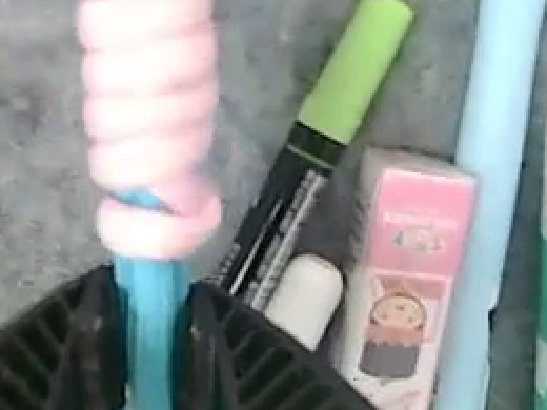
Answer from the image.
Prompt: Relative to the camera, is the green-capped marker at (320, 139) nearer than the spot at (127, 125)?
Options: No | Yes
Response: No

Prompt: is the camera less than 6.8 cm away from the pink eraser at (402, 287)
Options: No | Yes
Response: No

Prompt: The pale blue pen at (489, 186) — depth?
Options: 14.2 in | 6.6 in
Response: 6.6 in

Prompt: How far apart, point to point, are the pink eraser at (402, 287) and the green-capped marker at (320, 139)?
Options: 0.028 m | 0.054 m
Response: 0.028 m

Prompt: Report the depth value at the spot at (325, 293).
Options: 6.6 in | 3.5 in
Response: 6.6 in

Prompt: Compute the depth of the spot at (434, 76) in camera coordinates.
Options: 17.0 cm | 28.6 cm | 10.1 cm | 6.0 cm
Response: 17.0 cm

